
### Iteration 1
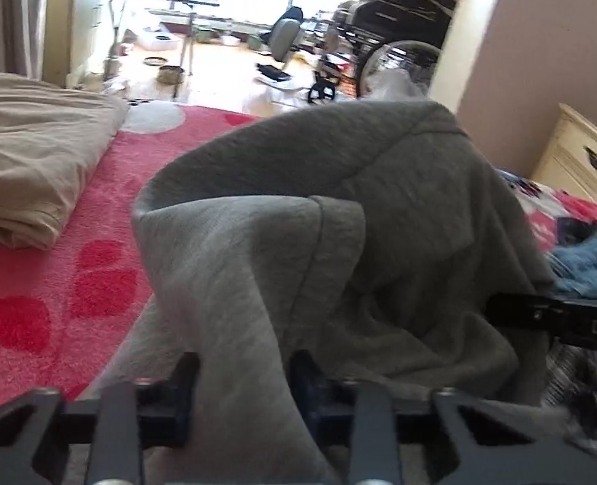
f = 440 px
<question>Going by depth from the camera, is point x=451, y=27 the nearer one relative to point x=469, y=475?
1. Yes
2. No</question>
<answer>2</answer>
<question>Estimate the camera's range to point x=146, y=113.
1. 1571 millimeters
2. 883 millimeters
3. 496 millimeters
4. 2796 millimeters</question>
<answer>3</answer>
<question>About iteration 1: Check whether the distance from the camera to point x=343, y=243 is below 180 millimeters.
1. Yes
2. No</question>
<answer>1</answer>

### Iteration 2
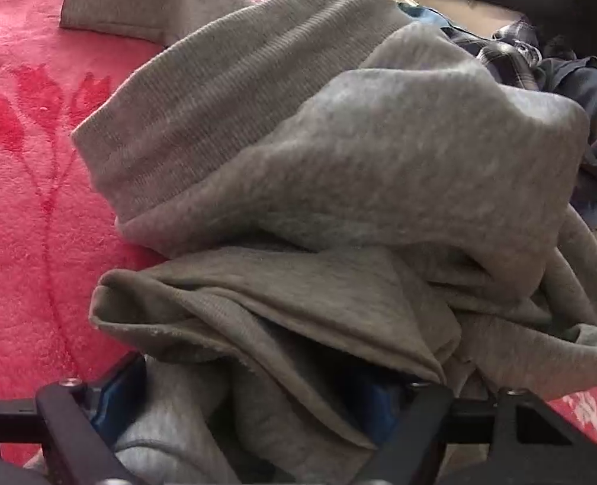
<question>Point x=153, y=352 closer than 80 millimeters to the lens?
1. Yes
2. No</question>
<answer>2</answer>
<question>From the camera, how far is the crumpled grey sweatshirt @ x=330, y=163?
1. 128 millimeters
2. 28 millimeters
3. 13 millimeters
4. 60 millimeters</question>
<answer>1</answer>

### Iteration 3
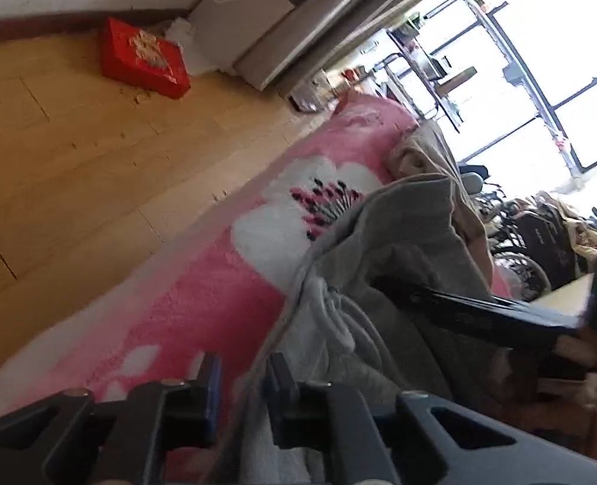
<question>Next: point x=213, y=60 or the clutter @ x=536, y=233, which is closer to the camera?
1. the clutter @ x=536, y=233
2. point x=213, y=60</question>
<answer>2</answer>
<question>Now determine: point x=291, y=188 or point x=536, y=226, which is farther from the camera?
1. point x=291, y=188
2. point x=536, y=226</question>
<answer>2</answer>
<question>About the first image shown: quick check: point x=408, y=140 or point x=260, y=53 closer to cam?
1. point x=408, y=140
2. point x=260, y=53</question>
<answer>1</answer>
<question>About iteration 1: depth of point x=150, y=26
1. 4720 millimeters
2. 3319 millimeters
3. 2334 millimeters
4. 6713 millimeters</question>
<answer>3</answer>

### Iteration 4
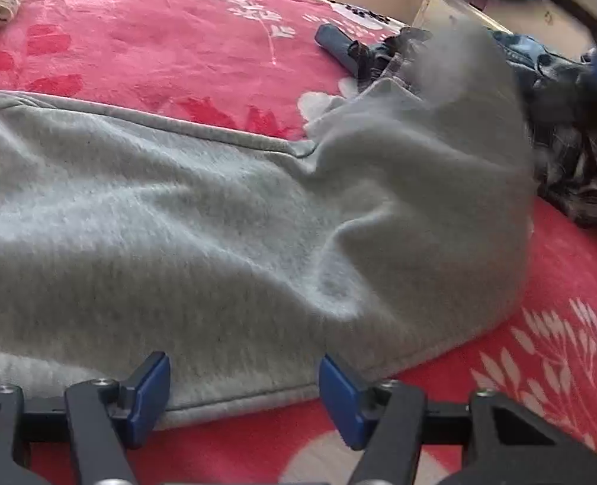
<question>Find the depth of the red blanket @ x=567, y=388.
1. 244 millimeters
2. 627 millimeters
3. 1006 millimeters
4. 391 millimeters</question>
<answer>1</answer>

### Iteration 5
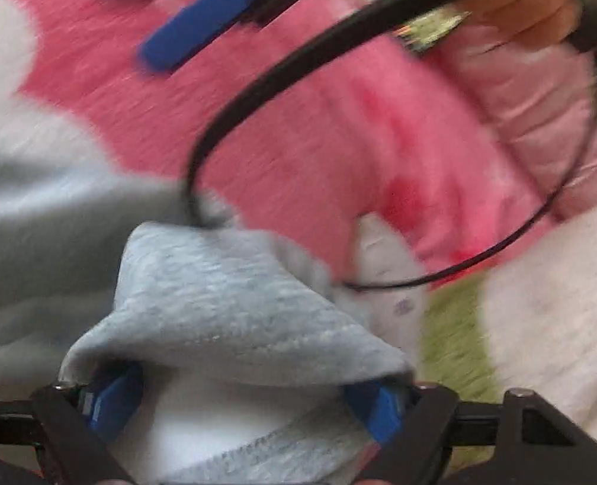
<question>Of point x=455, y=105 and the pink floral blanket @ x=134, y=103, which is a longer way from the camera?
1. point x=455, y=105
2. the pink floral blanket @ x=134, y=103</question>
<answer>1</answer>
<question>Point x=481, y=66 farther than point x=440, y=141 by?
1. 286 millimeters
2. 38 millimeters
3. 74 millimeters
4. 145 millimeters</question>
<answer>3</answer>
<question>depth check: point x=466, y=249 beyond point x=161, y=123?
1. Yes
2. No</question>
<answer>1</answer>
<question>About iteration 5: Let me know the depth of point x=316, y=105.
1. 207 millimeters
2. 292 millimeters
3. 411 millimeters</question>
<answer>2</answer>
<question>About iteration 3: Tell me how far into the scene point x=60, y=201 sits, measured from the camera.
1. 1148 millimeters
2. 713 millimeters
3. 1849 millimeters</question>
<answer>2</answer>
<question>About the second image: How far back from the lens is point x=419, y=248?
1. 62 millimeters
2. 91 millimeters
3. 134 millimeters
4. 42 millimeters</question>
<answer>3</answer>
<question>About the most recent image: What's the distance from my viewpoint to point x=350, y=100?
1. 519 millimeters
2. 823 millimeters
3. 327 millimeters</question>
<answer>3</answer>
